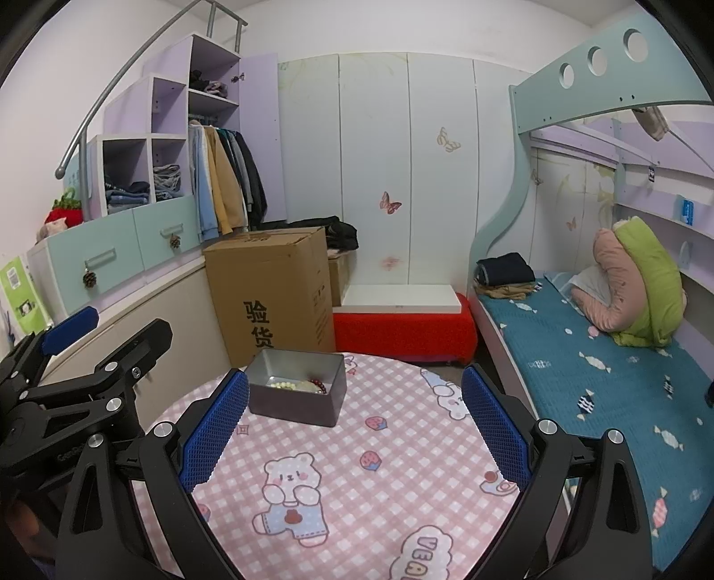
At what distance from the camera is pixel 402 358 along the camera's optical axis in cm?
151.2

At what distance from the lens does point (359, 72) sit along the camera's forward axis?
122.4cm

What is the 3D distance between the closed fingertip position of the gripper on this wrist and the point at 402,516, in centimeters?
24.0

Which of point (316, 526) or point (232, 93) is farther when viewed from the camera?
point (232, 93)

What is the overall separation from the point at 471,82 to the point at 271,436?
1.856 metres

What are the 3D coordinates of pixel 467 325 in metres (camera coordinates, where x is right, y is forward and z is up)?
(0.621, 1.377, -0.153)

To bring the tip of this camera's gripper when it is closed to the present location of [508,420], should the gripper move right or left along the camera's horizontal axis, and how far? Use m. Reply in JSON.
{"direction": "right", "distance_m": 0.048}

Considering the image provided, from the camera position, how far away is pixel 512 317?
116.2 centimetres

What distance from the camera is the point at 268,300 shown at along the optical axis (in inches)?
41.29

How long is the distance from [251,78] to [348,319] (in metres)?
1.596

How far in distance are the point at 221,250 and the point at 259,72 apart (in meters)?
1.210

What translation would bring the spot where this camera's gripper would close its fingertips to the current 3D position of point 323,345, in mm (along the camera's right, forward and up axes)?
(-128, 1116, -186)

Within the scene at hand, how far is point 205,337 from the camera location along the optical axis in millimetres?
1066

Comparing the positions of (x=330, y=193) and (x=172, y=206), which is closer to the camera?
(x=172, y=206)

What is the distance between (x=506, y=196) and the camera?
1395 mm

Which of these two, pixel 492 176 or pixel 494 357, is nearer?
pixel 494 357

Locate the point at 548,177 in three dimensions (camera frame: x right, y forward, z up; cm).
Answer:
(122.5, 127.2, 74.0)

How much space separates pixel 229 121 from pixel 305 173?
2.054 ft

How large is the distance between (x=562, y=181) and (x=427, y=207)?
37.81 inches

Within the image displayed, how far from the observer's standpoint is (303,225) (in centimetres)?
149.6

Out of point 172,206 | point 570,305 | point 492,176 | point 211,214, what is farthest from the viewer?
point 492,176

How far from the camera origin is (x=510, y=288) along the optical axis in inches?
51.73

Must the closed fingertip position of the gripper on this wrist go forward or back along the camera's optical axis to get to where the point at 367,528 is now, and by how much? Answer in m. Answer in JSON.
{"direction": "forward", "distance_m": 0.092}

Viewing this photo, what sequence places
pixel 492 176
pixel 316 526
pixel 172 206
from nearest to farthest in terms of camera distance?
pixel 316 526 → pixel 172 206 → pixel 492 176

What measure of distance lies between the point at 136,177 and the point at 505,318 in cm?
174.8

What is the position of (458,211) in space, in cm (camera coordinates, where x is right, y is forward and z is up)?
(63.5, 149.2, 50.3)

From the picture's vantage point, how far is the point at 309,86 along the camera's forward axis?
4.243 ft
